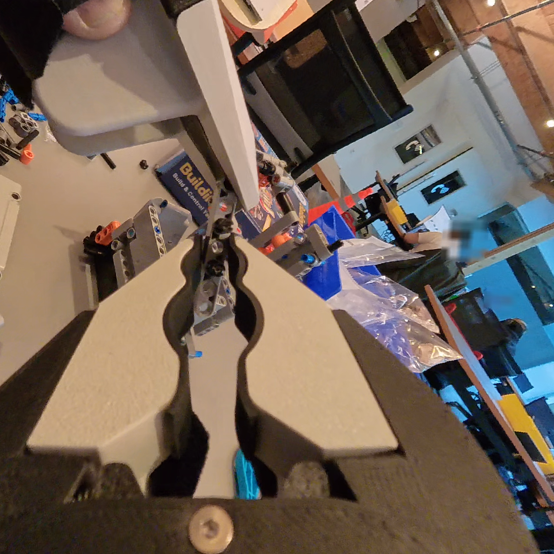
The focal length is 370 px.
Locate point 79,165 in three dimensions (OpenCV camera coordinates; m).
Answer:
(-0.175, -0.100, 0.304)

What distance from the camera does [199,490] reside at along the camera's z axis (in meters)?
0.258

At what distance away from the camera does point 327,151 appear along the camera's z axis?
149.3 cm

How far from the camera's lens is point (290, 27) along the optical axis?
5.912ft

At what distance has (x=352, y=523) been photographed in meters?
0.053

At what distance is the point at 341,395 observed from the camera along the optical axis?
0.250ft

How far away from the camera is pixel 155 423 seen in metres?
0.065

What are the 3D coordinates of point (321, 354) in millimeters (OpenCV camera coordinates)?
(9, 17, 85)

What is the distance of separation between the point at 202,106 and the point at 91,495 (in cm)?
10.9

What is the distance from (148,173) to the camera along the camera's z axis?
1.294 feet

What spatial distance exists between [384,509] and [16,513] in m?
0.054

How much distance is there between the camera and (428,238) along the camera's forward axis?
4194mm

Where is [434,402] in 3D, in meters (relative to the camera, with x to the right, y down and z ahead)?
(0.029, 0.024, 0.078)

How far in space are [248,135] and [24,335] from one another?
174 millimetres

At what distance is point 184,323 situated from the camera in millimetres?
104

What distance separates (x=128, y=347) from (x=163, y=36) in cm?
9.2
